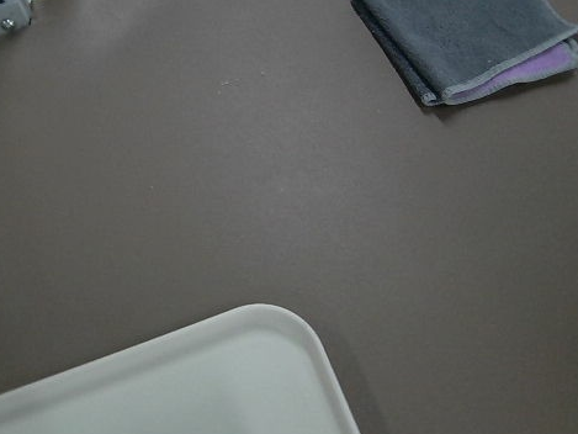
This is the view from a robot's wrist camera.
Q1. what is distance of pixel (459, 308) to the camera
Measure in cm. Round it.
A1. 32 centimetres

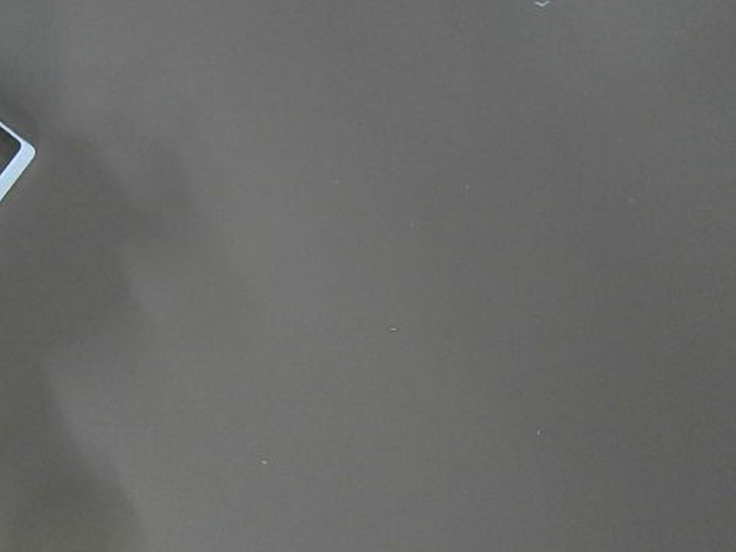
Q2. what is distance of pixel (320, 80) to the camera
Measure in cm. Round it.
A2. 42 centimetres

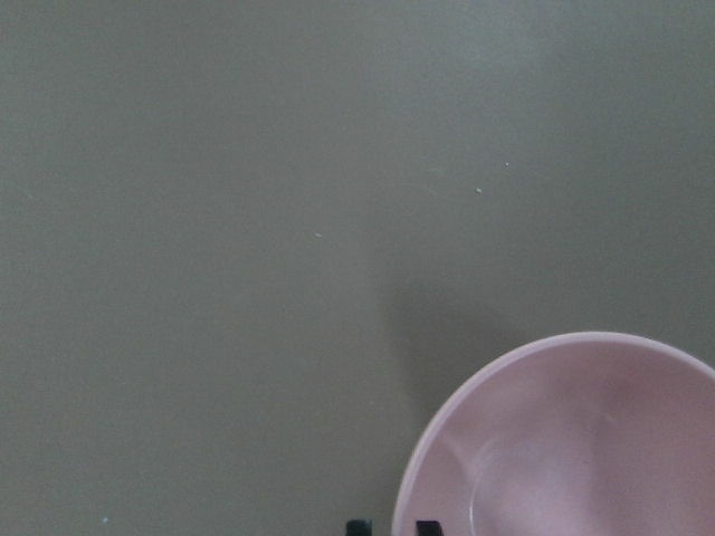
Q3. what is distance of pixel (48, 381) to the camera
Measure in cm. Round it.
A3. 20 centimetres

